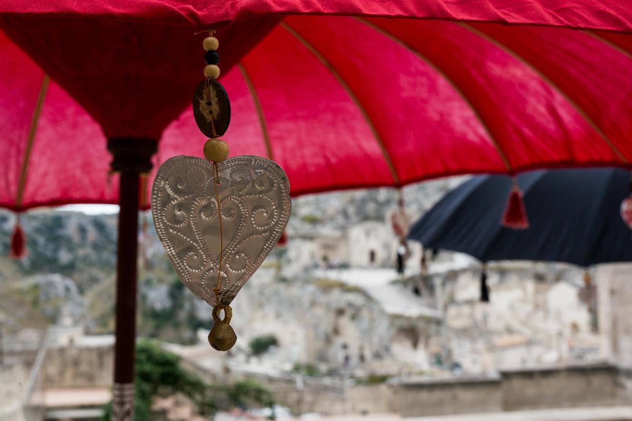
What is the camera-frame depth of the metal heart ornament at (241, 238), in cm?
85.8
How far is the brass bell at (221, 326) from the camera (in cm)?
77.1
